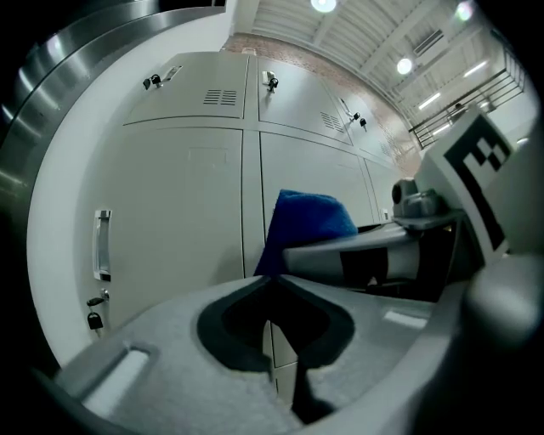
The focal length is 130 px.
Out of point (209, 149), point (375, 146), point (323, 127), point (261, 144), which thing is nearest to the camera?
point (209, 149)

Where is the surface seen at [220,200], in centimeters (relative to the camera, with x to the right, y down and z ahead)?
(-7.2, -2.1, 17.0)

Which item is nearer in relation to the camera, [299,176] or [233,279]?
[233,279]

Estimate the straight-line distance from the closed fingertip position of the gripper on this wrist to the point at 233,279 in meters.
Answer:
0.080

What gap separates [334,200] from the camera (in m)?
0.109

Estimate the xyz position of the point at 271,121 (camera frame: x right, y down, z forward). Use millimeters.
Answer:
(-2, -193, 228)

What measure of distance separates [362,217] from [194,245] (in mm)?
315

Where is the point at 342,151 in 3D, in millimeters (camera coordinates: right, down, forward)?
(173, -159, 273)

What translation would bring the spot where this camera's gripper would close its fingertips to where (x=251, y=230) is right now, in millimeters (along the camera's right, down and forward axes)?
(-37, -33, 65)

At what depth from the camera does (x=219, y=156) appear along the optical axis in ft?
0.597

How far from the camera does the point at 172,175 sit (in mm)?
156

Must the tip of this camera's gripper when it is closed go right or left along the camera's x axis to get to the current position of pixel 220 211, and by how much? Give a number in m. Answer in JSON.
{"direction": "left", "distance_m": 0.079}

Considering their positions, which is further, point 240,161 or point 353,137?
point 353,137

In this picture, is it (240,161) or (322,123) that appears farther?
(322,123)

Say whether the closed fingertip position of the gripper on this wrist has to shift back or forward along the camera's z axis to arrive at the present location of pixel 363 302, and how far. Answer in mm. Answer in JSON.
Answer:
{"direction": "back", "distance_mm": 53}

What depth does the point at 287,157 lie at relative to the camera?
0.218 meters

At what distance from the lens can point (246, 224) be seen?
0.174m

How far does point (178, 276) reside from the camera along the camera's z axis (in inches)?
5.28

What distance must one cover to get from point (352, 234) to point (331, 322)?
7.0cm

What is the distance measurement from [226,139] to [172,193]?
0.399 feet

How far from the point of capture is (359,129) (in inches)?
13.41

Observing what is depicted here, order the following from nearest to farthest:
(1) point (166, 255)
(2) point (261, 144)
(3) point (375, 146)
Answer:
(1) point (166, 255) < (2) point (261, 144) < (3) point (375, 146)

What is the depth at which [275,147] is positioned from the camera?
0.216m

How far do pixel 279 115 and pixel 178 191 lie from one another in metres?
0.250

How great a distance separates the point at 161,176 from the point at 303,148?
0.835 ft

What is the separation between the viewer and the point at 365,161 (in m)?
0.299

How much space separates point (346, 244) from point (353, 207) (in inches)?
8.52
